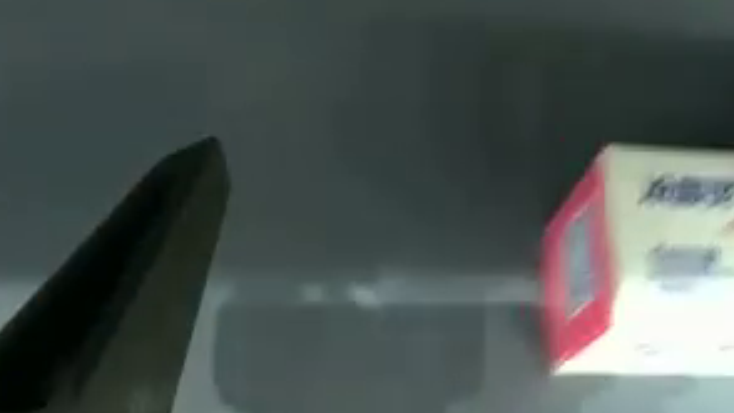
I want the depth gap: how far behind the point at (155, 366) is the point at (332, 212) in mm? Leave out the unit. 139
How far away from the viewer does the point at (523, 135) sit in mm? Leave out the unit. 256
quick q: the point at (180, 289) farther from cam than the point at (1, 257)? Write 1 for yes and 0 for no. 0
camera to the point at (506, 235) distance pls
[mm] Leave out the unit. 241
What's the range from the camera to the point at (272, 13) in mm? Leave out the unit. 270
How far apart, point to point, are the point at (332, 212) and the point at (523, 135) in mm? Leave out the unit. 66
